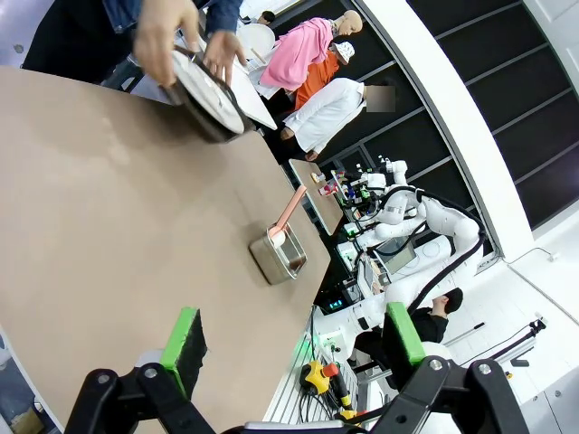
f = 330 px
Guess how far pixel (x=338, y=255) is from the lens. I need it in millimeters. 2177 millimeters.
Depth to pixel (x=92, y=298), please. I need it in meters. 0.294 meters.
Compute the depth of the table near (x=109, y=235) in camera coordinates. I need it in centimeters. 35.8 centimeters.
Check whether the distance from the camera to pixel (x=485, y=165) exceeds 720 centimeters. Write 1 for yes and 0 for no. 0
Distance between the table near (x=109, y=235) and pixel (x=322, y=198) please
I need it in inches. 90.4 inches.
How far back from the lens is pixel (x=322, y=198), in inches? 102.1 inches.
